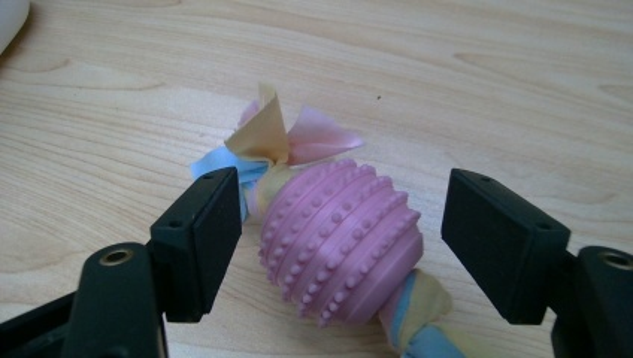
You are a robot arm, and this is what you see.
Between point <117, 87> and point <490, 200>, the nearer to the camera turns out to be point <490, 200>.
Measured from the camera, the farther of point <593, 176> and point <214, 46> is point <214, 46>.
The depth of point <379, 142> is 165 mm.
Point <196, 117> has a depth from the camera of 175 mm.
Measured from the camera, point <93, 93> is 184 mm away.
